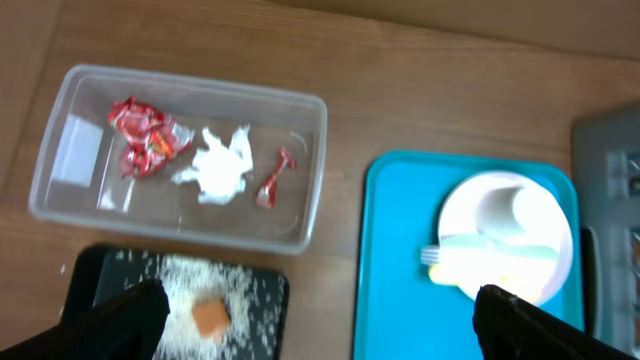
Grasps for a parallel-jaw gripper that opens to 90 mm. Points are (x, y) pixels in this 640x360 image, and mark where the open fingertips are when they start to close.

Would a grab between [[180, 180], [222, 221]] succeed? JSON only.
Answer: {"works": false, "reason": "slips"}

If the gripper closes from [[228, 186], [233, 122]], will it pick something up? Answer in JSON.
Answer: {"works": false, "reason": "slips"}

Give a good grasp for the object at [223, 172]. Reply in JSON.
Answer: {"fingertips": [[200, 143], [262, 165]]}

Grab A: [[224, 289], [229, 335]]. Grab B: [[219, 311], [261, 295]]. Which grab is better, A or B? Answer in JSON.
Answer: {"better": "A", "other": "finger_hits_object"}

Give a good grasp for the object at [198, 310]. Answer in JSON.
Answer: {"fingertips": [[193, 324], [235, 307]]}

